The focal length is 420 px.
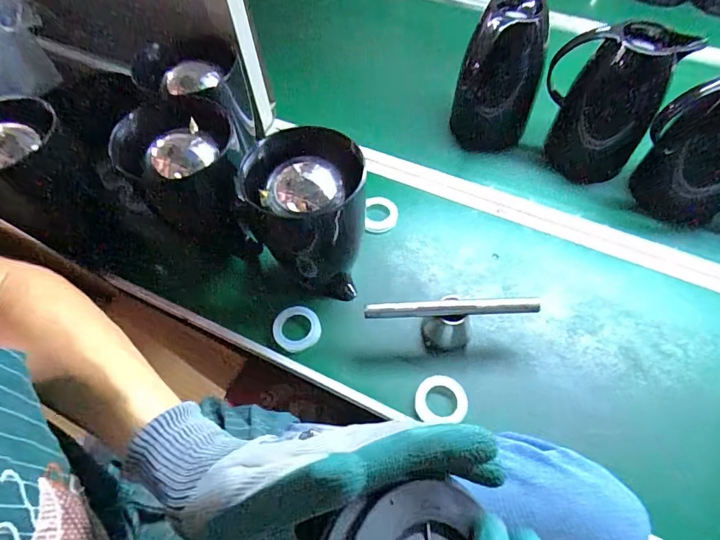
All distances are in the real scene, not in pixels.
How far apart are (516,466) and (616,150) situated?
530 millimetres

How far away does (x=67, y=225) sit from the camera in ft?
1.77

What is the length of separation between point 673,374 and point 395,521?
45.4 centimetres

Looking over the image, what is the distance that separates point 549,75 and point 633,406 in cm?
45.7

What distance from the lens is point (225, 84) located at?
1.766ft

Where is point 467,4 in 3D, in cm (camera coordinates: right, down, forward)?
(28.2, -69.6, 109.8)

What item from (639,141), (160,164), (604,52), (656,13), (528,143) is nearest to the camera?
(160,164)

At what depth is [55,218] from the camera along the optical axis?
529mm

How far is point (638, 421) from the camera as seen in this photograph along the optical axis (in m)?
0.48

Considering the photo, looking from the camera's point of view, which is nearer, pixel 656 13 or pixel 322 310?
pixel 322 310

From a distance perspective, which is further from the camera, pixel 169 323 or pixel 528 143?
pixel 528 143

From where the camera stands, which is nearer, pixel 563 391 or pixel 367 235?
pixel 563 391

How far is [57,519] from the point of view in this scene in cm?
22.2

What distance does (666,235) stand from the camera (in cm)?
63.1

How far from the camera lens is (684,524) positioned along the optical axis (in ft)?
1.46

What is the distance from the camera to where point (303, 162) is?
0.46 meters

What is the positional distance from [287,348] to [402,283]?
17.2cm

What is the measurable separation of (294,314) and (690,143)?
580 mm

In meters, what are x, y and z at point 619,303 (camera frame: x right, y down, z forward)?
(0.339, 0.044, 0.548)

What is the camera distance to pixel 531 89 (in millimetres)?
650

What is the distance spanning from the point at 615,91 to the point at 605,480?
519 mm

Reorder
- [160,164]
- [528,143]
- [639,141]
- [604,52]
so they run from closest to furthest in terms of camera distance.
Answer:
[160,164] < [604,52] < [639,141] < [528,143]

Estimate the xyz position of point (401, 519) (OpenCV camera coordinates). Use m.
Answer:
(0.021, 0.129, 0.220)
